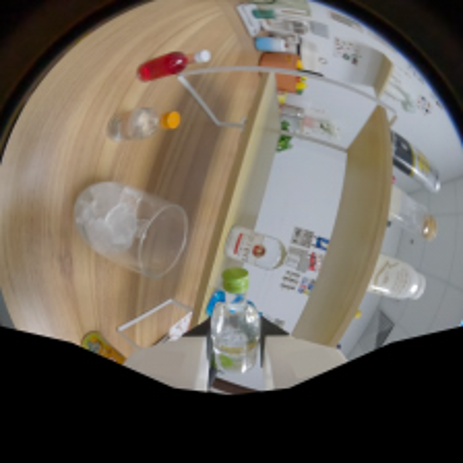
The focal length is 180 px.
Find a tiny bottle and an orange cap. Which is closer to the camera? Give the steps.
Tiny bottle: at (249, 247), depth ≈ 19.5 cm
Orange cap: at (170, 118), depth ≈ 13.7 cm
Compare the depths: 13.7 < 19.5
Closer to the camera: orange cap
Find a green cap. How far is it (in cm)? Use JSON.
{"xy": [234, 280], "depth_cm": 10.1}
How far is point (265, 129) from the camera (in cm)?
22.3
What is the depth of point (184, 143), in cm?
31.4
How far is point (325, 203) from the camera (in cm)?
178.4
